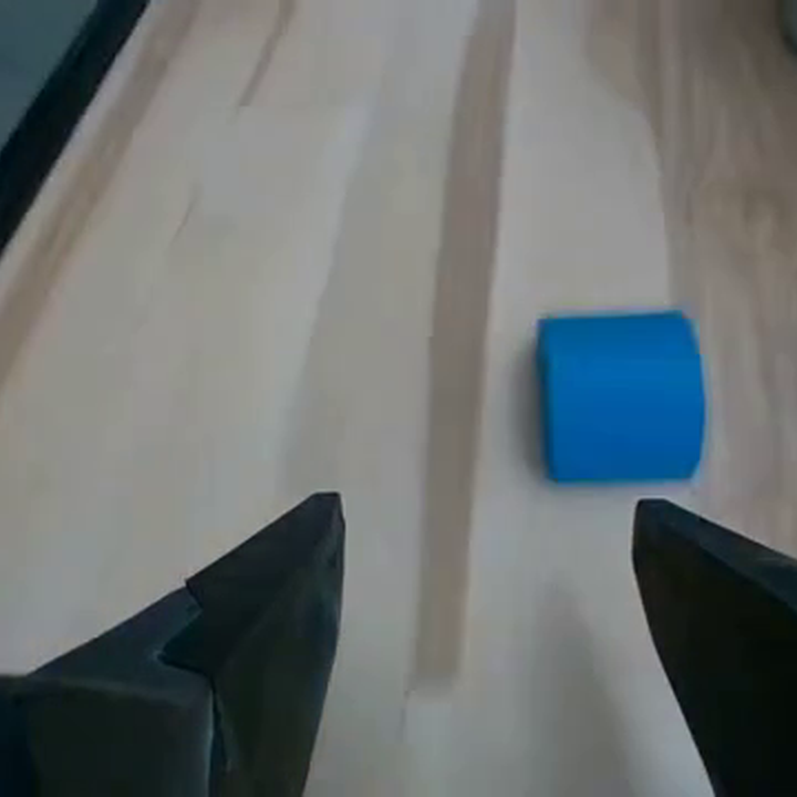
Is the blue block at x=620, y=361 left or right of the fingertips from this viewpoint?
Right.

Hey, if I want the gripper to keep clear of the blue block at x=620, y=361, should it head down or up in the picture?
Down.

